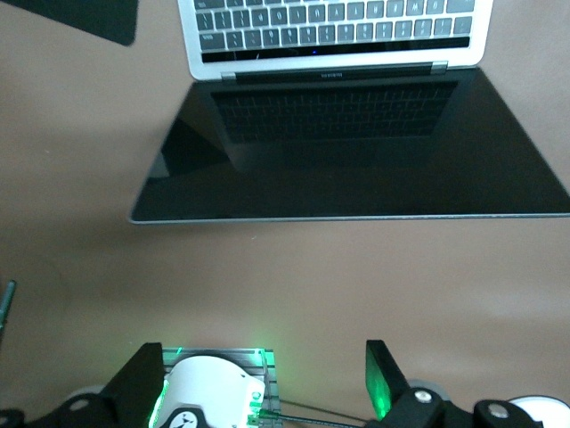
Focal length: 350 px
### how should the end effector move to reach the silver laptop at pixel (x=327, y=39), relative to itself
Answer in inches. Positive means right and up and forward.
(2.0, 8.9, 8.1)

